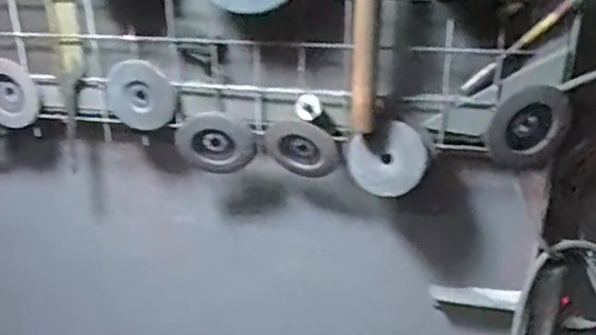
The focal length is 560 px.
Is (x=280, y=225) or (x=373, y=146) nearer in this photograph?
(x=373, y=146)

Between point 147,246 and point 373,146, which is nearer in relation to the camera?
point 373,146

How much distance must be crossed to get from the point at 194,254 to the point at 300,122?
42.1 cm

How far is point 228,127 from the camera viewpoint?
2.268ft

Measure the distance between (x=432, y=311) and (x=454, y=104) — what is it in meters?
0.32

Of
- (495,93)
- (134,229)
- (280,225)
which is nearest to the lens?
(495,93)

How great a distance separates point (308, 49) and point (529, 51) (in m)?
0.24

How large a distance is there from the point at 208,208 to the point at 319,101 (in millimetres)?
294

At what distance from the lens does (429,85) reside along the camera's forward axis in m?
0.67

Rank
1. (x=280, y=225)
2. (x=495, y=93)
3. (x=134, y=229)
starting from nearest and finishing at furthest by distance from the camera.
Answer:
(x=495, y=93) → (x=280, y=225) → (x=134, y=229)

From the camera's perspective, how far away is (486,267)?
76.5cm

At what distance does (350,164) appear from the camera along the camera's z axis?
0.68m

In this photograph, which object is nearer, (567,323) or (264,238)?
(567,323)

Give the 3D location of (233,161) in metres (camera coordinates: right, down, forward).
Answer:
(-0.085, -0.008, 0.744)

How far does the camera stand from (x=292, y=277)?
0.88 m

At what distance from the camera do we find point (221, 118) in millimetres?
674

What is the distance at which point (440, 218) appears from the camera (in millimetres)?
745

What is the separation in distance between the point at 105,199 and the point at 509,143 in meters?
0.62

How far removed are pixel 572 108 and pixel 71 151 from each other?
66.6 centimetres

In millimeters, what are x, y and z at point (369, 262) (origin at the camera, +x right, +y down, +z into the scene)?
(102, 134, 803)

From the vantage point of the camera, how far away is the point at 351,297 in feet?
2.77

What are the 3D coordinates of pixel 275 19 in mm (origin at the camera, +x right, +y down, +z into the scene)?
(-27, -177, 678)

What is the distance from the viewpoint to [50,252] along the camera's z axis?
1041mm
